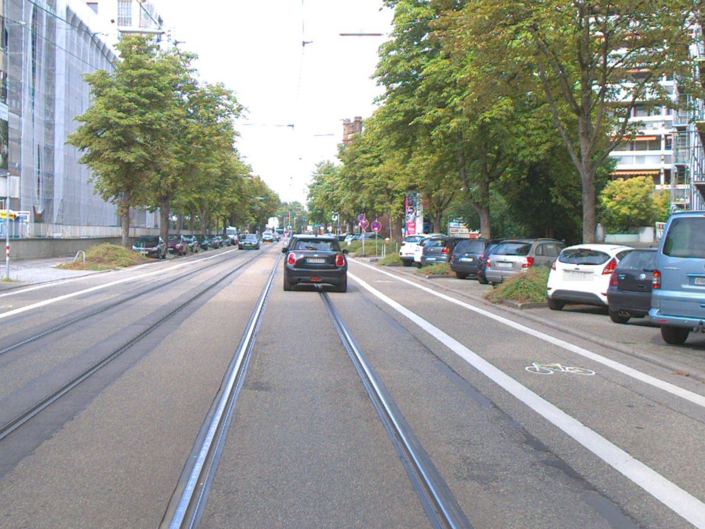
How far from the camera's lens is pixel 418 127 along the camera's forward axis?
42.5 metres

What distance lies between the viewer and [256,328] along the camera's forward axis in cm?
1455

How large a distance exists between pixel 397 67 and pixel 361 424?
30356 mm

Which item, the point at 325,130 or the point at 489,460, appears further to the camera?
the point at 325,130

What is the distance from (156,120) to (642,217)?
3317cm

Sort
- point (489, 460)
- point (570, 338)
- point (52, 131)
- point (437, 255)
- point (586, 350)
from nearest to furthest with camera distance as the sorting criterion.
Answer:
point (489, 460) → point (586, 350) → point (570, 338) → point (437, 255) → point (52, 131)

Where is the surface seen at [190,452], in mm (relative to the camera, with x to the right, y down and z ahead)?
(-1120, 1241, 6351)

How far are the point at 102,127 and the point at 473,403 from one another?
4031cm

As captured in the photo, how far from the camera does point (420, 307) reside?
19.3m

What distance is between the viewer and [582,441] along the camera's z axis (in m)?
7.10

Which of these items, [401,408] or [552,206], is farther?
[552,206]

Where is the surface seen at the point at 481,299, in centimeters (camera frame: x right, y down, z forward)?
(317, 82, 2272)

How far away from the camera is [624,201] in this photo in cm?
5943

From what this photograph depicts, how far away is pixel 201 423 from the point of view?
7.22m

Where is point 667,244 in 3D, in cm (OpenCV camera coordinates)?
(468, -28, 1376)

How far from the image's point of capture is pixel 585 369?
36.5 ft

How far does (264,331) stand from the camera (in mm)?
13924

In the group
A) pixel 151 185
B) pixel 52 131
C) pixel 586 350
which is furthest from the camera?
pixel 52 131

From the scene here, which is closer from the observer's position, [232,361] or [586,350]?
[232,361]

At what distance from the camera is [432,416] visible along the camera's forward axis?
778cm

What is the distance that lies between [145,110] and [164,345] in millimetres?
36945

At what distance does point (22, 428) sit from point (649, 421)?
17.0 feet

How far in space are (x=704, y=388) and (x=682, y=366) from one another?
1.56 metres
